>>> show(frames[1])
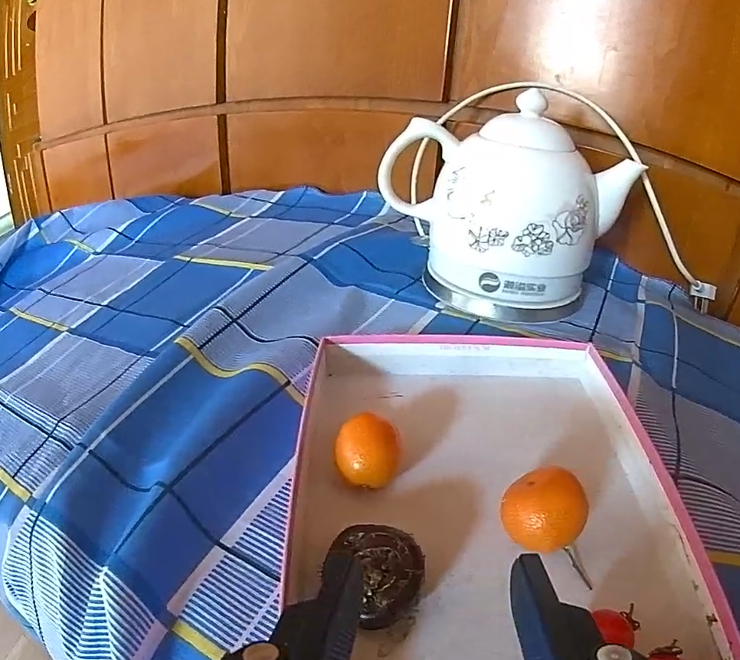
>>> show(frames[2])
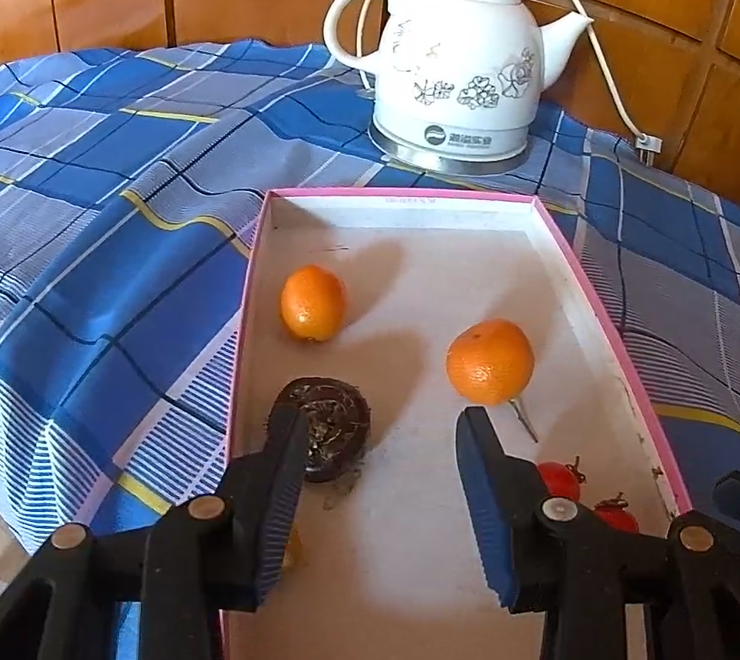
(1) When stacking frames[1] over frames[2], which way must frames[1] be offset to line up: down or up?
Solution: up
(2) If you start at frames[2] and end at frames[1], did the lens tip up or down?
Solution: up
